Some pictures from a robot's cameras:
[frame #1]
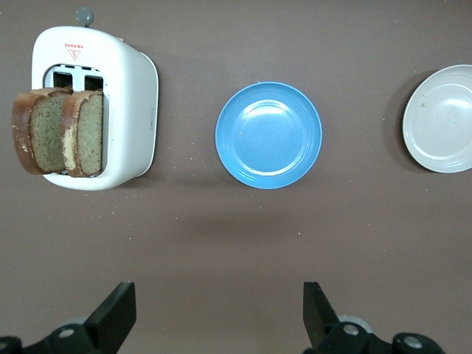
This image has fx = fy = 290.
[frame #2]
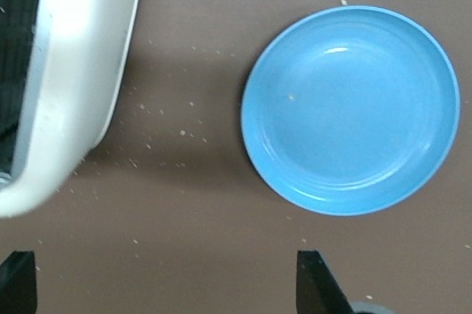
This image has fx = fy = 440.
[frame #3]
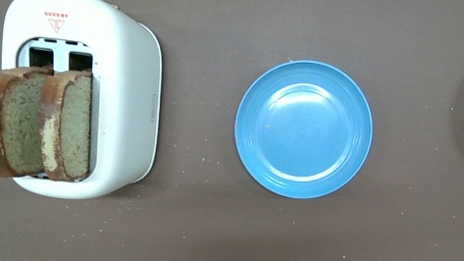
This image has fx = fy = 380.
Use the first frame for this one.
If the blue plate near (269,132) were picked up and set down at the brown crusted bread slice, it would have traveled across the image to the left.
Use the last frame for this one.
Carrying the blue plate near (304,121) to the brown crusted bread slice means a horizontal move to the left in the frame.
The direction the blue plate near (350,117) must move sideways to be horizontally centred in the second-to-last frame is left.
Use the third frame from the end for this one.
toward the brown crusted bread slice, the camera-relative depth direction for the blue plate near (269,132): closer
